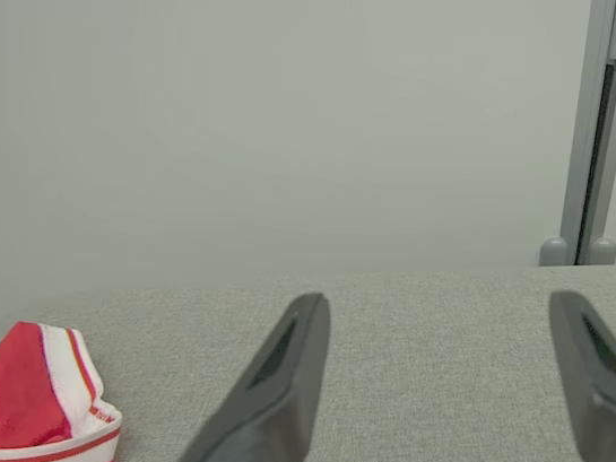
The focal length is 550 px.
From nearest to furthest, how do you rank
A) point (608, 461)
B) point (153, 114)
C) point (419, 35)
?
point (608, 461)
point (419, 35)
point (153, 114)

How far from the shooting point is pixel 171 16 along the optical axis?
2.377 ft

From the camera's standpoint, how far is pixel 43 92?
794 mm

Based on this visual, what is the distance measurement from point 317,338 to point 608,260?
31.41 inches

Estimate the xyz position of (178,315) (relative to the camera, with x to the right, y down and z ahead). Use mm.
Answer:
(-92, 63, 445)

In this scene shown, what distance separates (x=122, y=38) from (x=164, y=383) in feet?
1.69

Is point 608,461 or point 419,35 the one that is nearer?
point 608,461

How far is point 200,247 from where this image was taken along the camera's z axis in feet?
2.82

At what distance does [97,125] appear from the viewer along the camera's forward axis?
31.56 inches

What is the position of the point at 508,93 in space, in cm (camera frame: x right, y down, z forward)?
(25.5, -18.1, 68.7)

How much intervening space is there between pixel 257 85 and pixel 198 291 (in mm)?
351

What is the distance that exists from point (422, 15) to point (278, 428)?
67.2cm

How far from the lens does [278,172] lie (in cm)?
78.9

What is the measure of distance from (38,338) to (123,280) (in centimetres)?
54.0

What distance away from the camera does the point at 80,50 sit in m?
0.76

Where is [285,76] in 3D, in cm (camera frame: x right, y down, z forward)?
(-2.3, -19.2, 73.0)

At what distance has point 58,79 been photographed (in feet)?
2.57

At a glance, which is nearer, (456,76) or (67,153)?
(456,76)

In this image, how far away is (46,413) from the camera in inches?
12.98

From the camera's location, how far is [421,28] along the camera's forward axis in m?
0.67

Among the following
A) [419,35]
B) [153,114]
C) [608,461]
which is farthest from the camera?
[153,114]

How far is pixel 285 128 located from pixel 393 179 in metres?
0.15

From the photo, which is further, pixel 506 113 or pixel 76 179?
pixel 76 179
